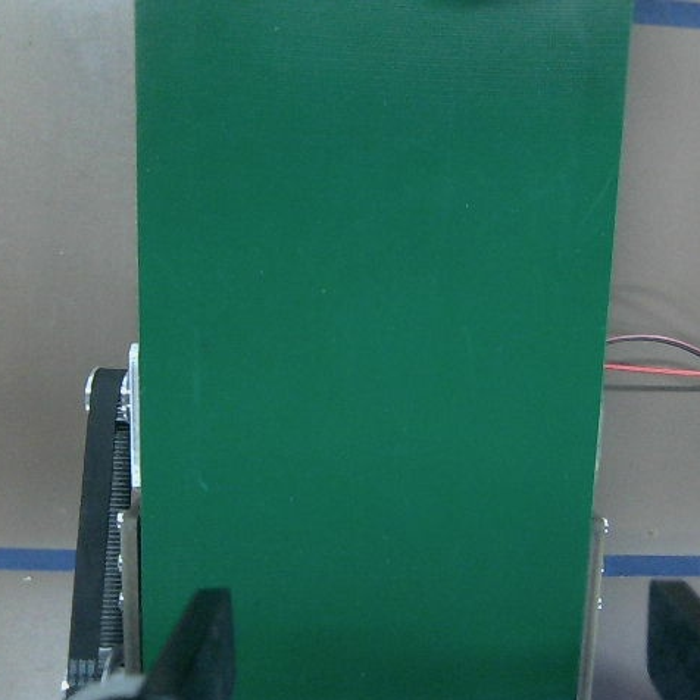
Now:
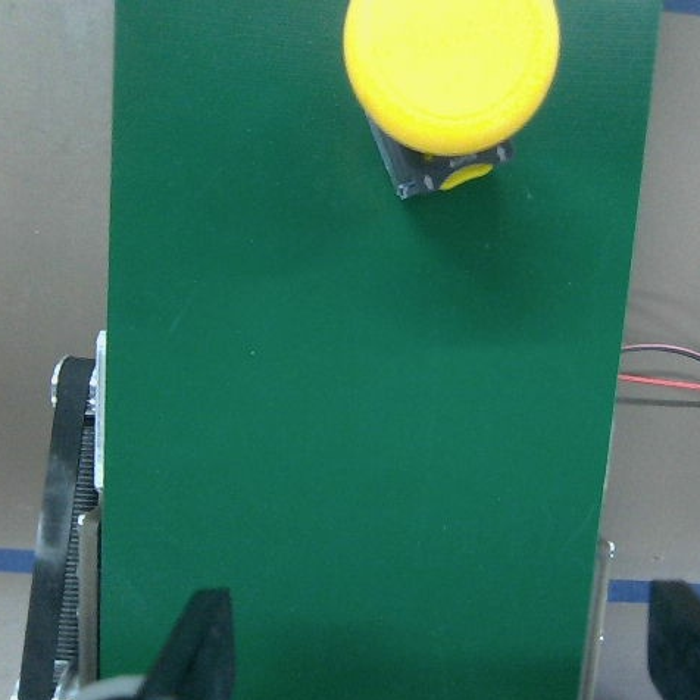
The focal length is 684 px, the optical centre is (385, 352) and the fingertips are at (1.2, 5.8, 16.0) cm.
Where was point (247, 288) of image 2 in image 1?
[268, 294]
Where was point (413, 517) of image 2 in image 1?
[421, 506]
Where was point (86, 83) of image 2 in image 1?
[102, 112]
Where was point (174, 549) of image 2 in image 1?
[207, 541]
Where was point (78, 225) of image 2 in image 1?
[101, 245]
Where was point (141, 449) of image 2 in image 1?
[174, 449]
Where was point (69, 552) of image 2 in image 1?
[108, 548]
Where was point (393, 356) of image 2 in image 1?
[400, 351]
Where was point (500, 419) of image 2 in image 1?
[498, 408]
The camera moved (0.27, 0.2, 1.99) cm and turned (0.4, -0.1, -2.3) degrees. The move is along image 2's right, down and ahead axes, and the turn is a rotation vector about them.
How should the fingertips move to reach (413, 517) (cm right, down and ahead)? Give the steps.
Same point in image 1: (421, 506)
Lens distortion: small
With the camera's turn undone = (421, 506) rotated by (-0.4, 0.1, 2.3) degrees = (416, 512)
Parallax in y = 512 - 517 = -5 px, too small to triangulate
Depth by eye ≈ 20.5 cm
Right of the camera = (x - centre x) * depth / focal length = (413 - 385) * 20.5 / 684 = 0.8 cm
Down from the camera = (y - centre y) * depth / focal length = (517 - 352) * 20.5 / 684 = 4.9 cm
From the fingertips = (right, down, depth) - fingertips = (0.8, 4.9, 20.5) - (1.2, 5.8, 16.0) = (-0.4, -0.9, 4.5) cm
Would the fingertips close on that exact spot? no
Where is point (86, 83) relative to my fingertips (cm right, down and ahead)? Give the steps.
Same point in image 1: (102, 112)
Lens distortion: small
With the camera's turn undone = (102, 112) rotated by (-0.4, 0.1, 2.3) degrees = (114, 106)
Parallax in x = 114 - 86 = 28 px
Pixels from centre = 114 - 385 = -271 px
Depth = (focal length * move right - pixels from centre * move ahead) / parallax = (684 * 0.27 - (-271) * 1.99) / 28 = (184.68 - (-539.29)) / 28 = 723.97 / 28 = 25.9 cm
Right of the camera = (x - centre x) * depth / focal length = (86 - 385) * 25.9 / 684 = -11.3 cm
Down from the camera = (y - centre y) * depth / focal length = (83 - 352) * 25.9 / 684 = -10.2 cm
From the fingertips = (right, down, depth) - fingertips = (-11.3, -10.2, 25.9) - (1.2, 5.8, 16.0) = (-12.5, -16.0, 9.9) cm
Would the fingertips close on that exact spot? no
